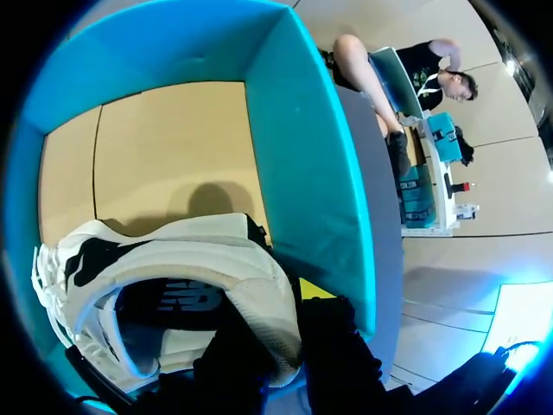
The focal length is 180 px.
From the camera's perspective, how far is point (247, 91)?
197mm

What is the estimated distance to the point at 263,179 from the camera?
7.77 inches

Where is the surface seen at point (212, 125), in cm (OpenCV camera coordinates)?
(-9.0, -10.3, 18.5)

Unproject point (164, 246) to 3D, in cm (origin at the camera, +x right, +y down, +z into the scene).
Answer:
(-7.3, 2.0, 8.8)

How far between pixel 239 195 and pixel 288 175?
72 mm

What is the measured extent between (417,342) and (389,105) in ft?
6.796

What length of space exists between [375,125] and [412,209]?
3.198 ft

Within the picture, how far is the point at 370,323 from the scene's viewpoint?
10.0 centimetres

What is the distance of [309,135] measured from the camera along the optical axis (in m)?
0.117

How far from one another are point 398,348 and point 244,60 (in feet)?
7.989

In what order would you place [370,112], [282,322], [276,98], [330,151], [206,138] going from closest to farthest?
[282,322], [330,151], [276,98], [206,138], [370,112]

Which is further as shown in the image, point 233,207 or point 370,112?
point 370,112

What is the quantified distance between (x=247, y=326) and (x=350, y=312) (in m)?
0.048

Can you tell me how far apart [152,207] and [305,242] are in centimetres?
16.0

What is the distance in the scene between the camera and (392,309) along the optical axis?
1.154 feet

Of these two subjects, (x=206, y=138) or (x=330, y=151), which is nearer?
(x=330, y=151)

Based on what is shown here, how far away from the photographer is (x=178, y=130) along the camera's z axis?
0.543 feet

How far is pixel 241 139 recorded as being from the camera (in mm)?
202

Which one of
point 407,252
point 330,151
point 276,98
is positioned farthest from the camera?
point 407,252

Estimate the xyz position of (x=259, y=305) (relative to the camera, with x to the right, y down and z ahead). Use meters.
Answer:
(-0.013, 0.042, 0.074)

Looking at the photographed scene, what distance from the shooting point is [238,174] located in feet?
0.655

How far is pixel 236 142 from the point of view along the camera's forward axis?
0.653 feet
